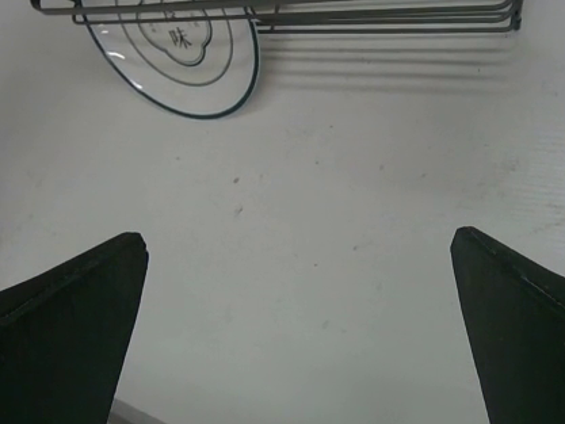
Between the spot at pixel (x=96, y=18) and the spot at pixel (x=361, y=401), the one that lies farther from the camera is the spot at pixel (x=96, y=18).
The camera is separated from the spot at pixel (x=167, y=229) by 48.5cm.
In this image, the depth of the teal-rimmed plate at pixel (x=170, y=37) is roughly 47.8cm.
The nearer to the camera, of the spot at pixel (x=443, y=165) and the spot at pixel (x=142, y=302), is the spot at pixel (x=443, y=165).
The spot at pixel (x=197, y=176) and the spot at pixel (x=96, y=18) sit about 17.0cm from each other.
The depth of the spot at pixel (x=558, y=6) is 35.1cm.
In camera coordinates, the spot at pixel (x=197, y=176) has a depth of 47.8cm.
